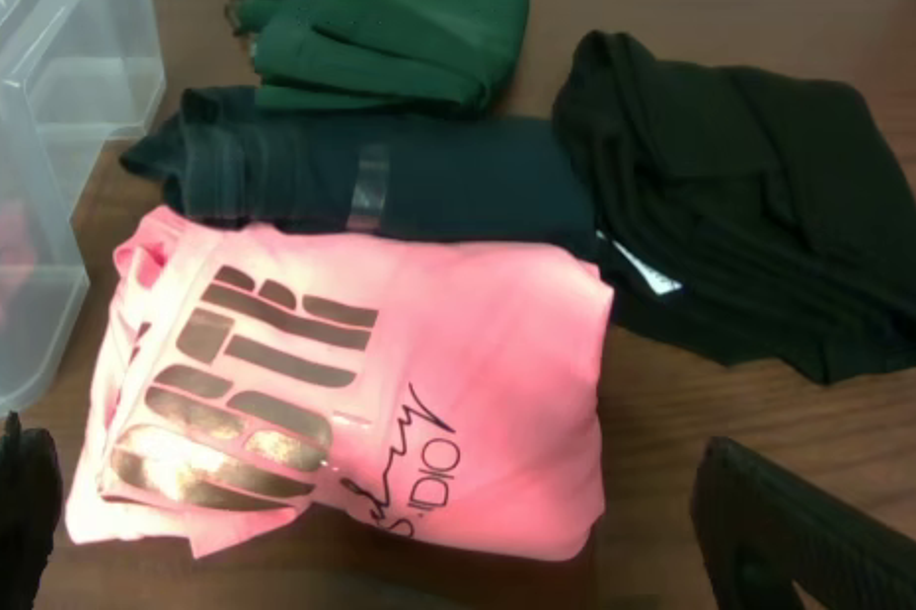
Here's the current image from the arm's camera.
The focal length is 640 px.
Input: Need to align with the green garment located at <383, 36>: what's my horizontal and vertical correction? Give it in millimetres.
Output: Right by 3 millimetres, up by 35 millimetres.
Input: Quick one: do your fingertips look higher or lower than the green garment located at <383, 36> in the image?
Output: Lower.
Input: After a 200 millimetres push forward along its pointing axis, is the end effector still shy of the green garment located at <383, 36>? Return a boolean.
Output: True
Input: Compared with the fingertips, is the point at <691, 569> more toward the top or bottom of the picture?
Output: Bottom.
